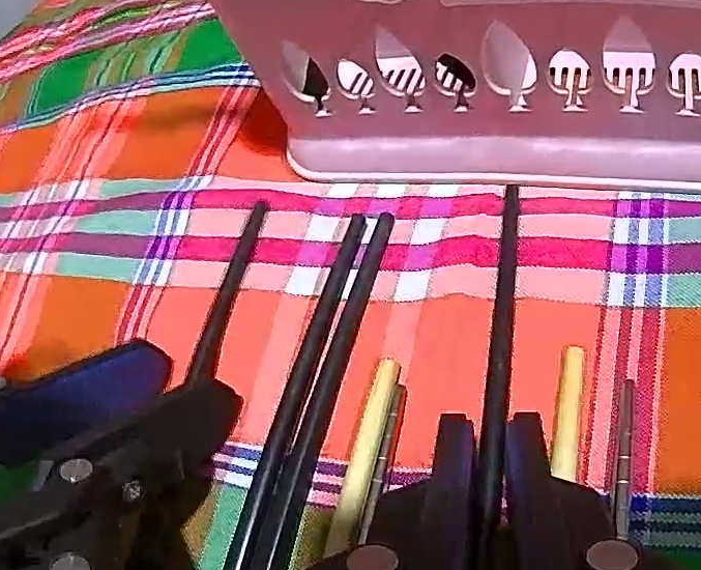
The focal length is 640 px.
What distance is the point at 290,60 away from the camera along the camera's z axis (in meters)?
0.161

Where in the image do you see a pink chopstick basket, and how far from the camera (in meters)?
[694,35], 0.110 meters

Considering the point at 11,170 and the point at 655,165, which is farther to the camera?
the point at 11,170

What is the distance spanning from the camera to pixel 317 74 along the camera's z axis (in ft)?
0.532

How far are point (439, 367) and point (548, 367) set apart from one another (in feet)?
0.079

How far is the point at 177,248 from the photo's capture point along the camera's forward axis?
7.65 inches

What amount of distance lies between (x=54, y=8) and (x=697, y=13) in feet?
1.552

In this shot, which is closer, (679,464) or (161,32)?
(679,464)

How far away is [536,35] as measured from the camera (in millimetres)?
127

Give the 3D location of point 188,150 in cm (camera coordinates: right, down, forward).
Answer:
(-5.9, -4.7, 21.9)

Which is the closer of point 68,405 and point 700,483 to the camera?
point 700,483

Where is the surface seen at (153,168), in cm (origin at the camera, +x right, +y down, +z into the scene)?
(-7.3, -4.1, 22.2)

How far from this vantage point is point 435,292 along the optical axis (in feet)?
0.495

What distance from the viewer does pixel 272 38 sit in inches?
6.15

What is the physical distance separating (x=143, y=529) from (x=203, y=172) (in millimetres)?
116

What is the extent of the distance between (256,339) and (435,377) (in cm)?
5.1

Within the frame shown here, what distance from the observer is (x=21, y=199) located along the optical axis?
256 millimetres

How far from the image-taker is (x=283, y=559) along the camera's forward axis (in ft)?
0.421
